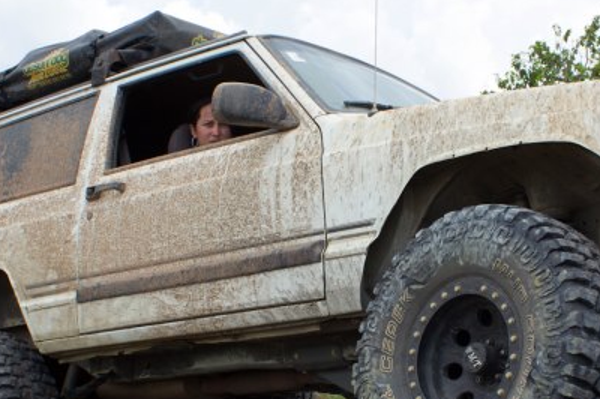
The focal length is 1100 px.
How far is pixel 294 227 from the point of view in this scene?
424 cm

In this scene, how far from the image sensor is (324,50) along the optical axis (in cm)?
525

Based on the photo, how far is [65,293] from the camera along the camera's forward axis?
16.7 ft

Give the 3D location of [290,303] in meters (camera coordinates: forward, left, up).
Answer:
(4.23, 0.04, -0.40)

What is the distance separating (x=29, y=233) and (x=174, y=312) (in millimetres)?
1076

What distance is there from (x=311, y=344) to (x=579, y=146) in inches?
59.1

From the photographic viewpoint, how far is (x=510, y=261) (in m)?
3.40

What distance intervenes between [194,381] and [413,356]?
1816 mm

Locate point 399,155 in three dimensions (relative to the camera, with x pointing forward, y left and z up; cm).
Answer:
(395, -36, 16)

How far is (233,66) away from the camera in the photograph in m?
5.18

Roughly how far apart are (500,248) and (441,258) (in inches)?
9.1

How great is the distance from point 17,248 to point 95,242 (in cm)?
57

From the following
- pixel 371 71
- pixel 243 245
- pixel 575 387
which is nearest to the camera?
pixel 575 387

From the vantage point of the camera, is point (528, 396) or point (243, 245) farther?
point (243, 245)

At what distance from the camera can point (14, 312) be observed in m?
5.68

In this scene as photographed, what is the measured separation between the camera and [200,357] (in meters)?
4.91

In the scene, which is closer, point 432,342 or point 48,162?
point 432,342

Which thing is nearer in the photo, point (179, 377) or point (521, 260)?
point (521, 260)

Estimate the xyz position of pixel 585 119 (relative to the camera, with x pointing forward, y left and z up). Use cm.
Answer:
(347, -91, 26)

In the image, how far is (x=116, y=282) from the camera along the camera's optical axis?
16.0ft

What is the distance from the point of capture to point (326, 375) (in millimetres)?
4508

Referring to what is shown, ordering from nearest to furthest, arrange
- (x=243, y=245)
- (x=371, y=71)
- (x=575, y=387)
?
(x=575, y=387), (x=243, y=245), (x=371, y=71)

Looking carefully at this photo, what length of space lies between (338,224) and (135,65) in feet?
5.91
